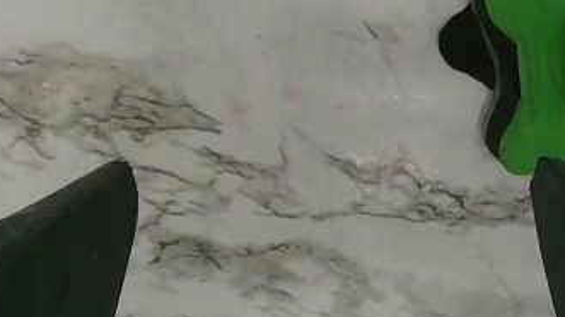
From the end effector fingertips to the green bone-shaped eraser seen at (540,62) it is 10 cm.
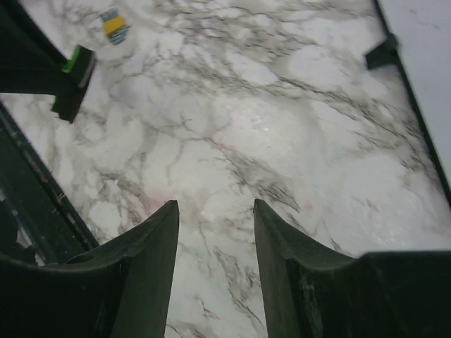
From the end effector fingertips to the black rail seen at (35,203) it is 38 cm.
